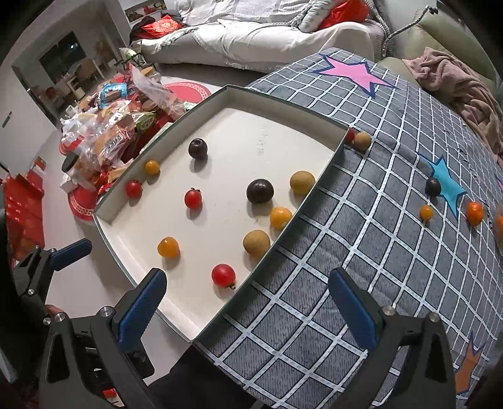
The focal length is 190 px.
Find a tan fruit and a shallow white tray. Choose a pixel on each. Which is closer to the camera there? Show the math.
Tan fruit: pixel (255, 242), depth ≈ 17.1 cm
Shallow white tray: pixel (255, 135), depth ≈ 25.2 cm
Depths: 17.1 < 25.2
Answer: tan fruit
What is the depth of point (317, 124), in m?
0.227
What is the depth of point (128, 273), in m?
0.166
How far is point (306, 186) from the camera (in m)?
0.190
